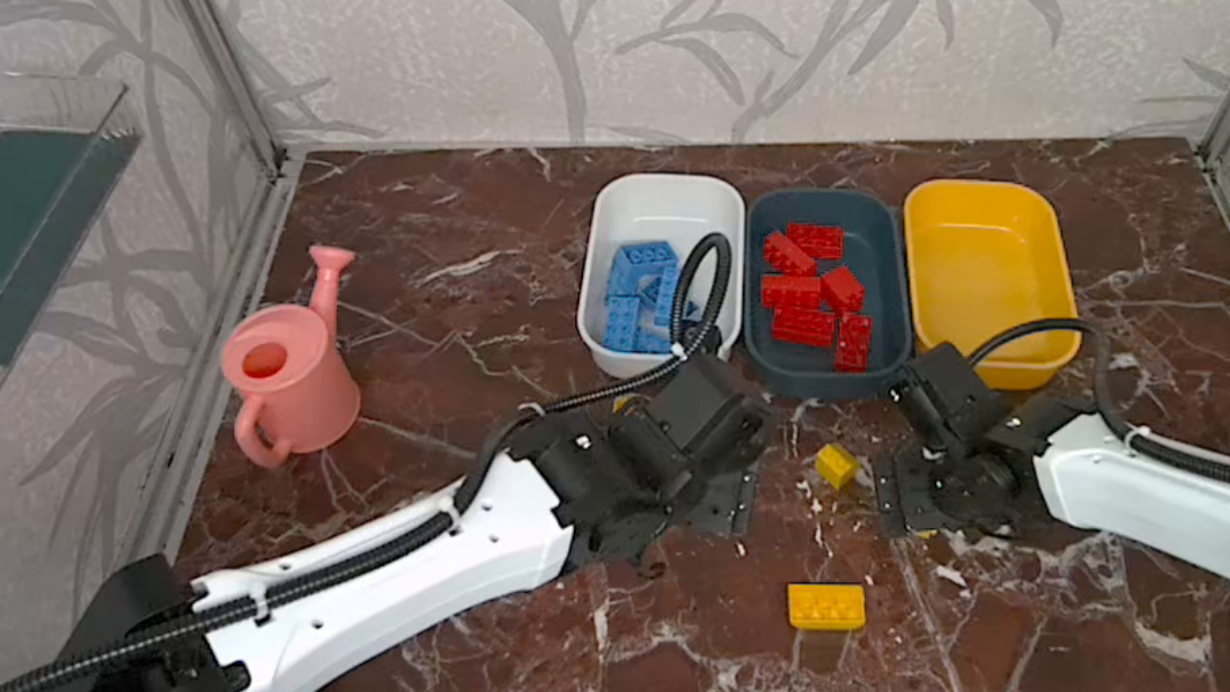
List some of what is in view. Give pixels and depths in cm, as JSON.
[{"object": "small red lego brick", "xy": [842, 289], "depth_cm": 106.1}]
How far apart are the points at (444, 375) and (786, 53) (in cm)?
53.1
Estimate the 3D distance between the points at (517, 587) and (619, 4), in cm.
73.5
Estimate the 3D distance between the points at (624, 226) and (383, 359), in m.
0.294
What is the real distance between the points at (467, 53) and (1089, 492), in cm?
84.3
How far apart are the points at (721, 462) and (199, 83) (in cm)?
82.2
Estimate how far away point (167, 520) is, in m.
0.954
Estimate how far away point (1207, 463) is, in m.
0.545
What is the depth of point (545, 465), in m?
0.557
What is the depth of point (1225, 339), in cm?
106.1
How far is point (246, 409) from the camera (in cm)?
88.8
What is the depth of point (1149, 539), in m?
0.580
